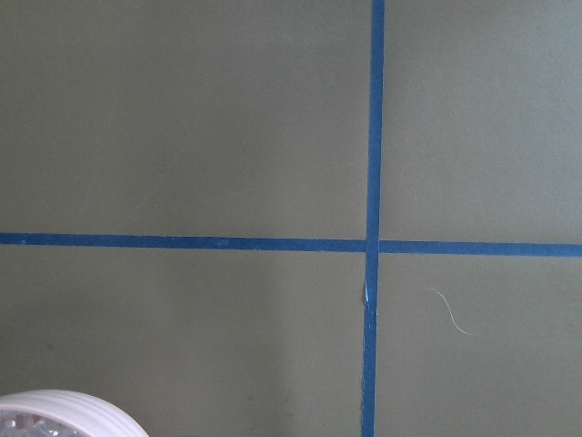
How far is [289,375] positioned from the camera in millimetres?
338

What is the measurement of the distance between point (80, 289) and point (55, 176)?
0.096 m

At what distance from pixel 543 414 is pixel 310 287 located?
0.208 m

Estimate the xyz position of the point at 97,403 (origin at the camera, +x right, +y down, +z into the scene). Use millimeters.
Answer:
(-135, 130, 292)

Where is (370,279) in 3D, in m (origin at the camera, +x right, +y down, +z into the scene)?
(0.062, 0.050, 0.334)

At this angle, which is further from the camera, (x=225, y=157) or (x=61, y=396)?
(x=225, y=157)

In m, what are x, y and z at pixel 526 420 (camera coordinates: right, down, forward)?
(0.185, 0.160, 0.329)

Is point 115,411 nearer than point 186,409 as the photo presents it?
Yes

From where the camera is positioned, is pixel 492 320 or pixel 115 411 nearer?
pixel 115 411

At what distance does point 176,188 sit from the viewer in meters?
0.341

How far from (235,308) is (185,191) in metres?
0.102

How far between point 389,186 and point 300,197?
7.1 cm

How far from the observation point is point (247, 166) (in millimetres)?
337

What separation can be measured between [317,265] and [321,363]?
0.258ft

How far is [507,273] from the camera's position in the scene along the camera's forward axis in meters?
0.328

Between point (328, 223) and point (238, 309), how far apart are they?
101 millimetres

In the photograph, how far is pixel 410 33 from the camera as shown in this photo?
329 millimetres

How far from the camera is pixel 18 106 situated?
13.63 inches

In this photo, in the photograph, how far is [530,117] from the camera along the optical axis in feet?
1.068

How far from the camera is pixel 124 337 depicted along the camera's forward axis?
34.5 cm

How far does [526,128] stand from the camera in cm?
32.6
